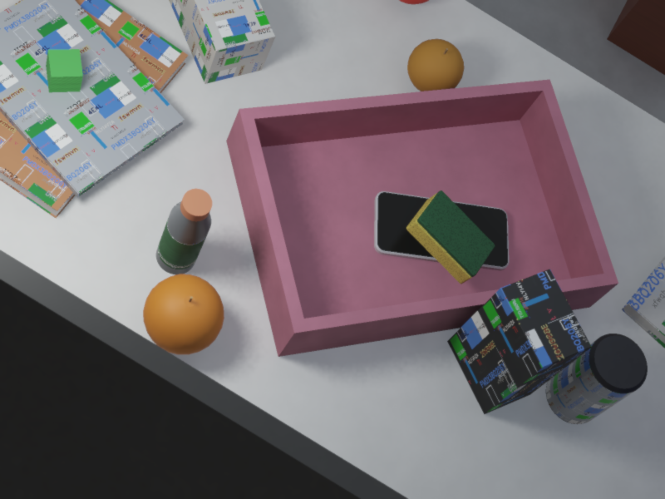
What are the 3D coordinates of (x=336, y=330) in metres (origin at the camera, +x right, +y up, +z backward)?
(0.004, -0.084, -1.406)

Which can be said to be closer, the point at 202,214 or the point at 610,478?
the point at 202,214

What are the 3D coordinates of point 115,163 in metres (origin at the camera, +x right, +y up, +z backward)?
(-0.232, 0.092, -1.452)

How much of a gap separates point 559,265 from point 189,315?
0.465 m

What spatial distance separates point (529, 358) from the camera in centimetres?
135.3

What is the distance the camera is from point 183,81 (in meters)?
1.548

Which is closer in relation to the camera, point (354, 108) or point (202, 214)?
point (202, 214)

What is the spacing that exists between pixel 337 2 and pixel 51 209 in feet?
1.480

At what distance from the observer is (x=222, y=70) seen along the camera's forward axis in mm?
1538

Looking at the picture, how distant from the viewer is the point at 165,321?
4.450 ft

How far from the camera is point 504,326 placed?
1.378 m

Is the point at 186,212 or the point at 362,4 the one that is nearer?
the point at 186,212

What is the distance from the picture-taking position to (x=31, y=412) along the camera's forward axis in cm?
126.1

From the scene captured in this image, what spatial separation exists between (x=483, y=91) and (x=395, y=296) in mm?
261

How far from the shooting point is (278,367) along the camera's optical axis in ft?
4.723

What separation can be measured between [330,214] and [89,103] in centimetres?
29.2

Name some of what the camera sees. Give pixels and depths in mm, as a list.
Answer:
- box (518, 341): 1362 mm
- can (597, 379): 1398 mm

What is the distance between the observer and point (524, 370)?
53.89 inches
